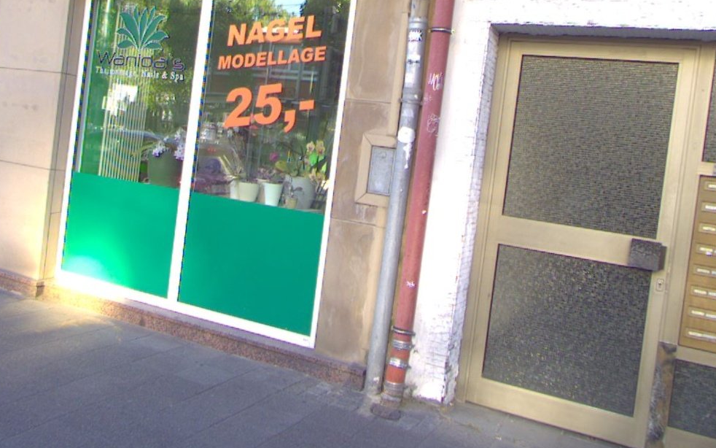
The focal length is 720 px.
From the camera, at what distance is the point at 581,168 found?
429cm

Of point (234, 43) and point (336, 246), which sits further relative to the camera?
point (234, 43)

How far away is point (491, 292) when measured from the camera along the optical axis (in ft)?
14.8

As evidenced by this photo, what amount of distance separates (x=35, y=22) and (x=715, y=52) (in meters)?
4.73

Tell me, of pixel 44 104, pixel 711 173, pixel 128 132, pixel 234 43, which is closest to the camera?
pixel 711 173

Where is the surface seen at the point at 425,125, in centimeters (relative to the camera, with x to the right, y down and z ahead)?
(39, -55, 420)

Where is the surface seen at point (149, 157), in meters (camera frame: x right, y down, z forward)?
(-1.65, -0.50, 5.52)

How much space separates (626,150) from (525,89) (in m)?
0.66

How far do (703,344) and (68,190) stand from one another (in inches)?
176

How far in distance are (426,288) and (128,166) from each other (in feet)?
9.69

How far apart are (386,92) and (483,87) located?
1.89ft

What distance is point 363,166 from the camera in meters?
4.42

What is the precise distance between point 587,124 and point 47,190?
3.89 metres

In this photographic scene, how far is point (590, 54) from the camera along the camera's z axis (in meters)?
4.24

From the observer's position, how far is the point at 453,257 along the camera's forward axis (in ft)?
14.2

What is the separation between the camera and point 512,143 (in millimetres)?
4376

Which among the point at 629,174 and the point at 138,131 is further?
the point at 138,131

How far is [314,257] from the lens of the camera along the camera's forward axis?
4.68m

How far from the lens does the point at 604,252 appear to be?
4.27 m

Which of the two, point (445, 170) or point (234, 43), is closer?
point (445, 170)

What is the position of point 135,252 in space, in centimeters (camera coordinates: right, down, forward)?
(-165, 20, 522)

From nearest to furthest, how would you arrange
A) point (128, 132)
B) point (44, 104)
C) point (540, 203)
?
point (540, 203) → point (44, 104) → point (128, 132)

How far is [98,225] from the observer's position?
5.38 m
